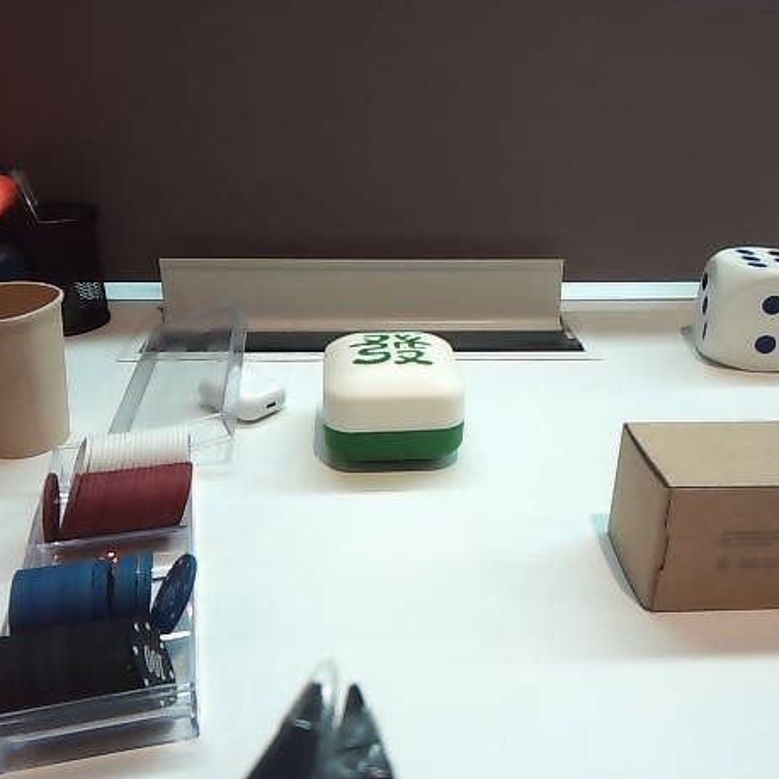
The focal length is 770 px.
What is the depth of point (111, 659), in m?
0.28
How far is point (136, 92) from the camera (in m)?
0.67
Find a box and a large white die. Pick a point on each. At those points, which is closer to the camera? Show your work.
Box: pixel (733, 514), depth: about 34.0 cm
Large white die: pixel (762, 298), depth: about 59.5 cm
Depths: 34.0 < 59.5
Closer to the camera: box
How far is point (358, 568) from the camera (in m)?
0.39
